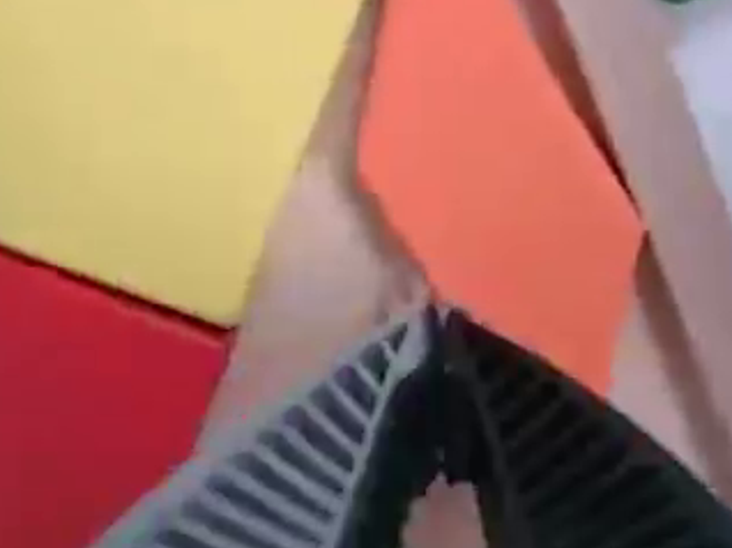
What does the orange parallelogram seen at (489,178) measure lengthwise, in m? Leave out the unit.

0.05

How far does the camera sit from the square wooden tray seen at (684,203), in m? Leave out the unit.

0.12

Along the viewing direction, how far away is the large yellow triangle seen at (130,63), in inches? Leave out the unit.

4

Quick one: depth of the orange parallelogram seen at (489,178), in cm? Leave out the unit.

12

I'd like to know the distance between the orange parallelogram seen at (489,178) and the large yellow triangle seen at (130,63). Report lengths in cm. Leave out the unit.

4

